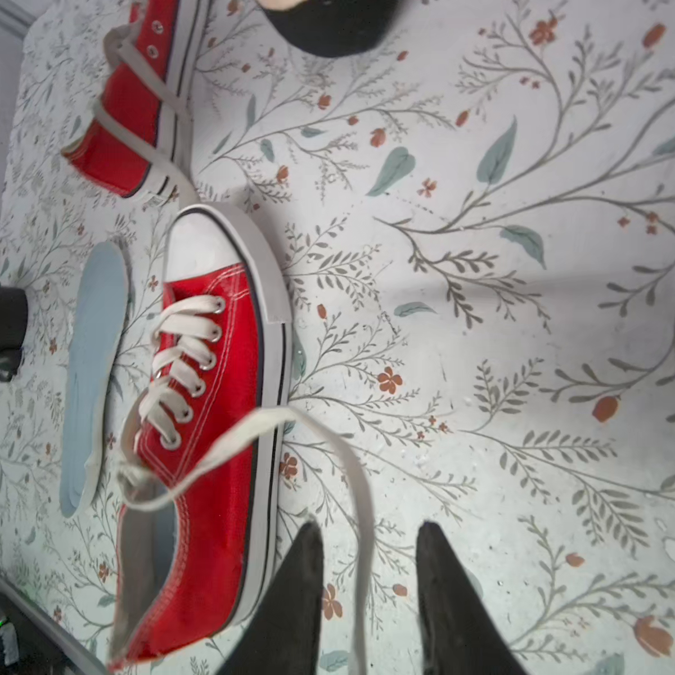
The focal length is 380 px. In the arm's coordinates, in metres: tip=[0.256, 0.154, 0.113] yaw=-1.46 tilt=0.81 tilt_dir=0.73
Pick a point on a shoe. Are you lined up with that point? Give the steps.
Shoe: pixel (151, 50)
Spot straight below the gripper: (486, 476)
Error right in the picture: about -0.239 m
Error up in the picture: about 0.294 m
Picture right, in the arm's axes = (cos(yaw), sin(yaw)) = (cos(-1.46), sin(-1.46)) = (0.111, -0.994)
Picture up, in the arm's axes = (-sin(yaw), cos(yaw)) = (0.994, 0.111)
Move = error right * picture right + error up * picture up = -0.239 * (0.111, -0.994) + 0.294 * (0.994, 0.111) = (0.266, 0.270) m
Goal = tip + move = (0.256, 0.154) + (0.266, 0.270) = (0.522, 0.424) m
Length of the move = sqrt(0.266^2 + 0.270^2) = 0.379 m
Lined up (within 0.02 m)? 0.379 >= 0.02, so no
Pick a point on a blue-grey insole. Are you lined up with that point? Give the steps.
Blue-grey insole: pixel (102, 287)
Spot straight below the gripper: (486, 476)
Error right in the picture: about -0.354 m
Error up in the picture: about 0.133 m
Picture right, in the arm's axes = (cos(yaw), sin(yaw)) = (cos(-1.46), sin(-1.46)) = (0.111, -0.994)
Picture up, in the arm's axes = (-sin(yaw), cos(yaw)) = (0.994, 0.111)
Move = error right * picture right + error up * picture up = -0.354 * (0.111, -0.994) + 0.133 * (0.994, 0.111) = (0.093, 0.367) m
Goal = tip + move = (0.256, 0.154) + (0.093, 0.367) = (0.349, 0.521) m
Length of the move = sqrt(0.093^2 + 0.367^2) = 0.379 m
Lined up (within 0.02 m)? 0.379 >= 0.02, so no
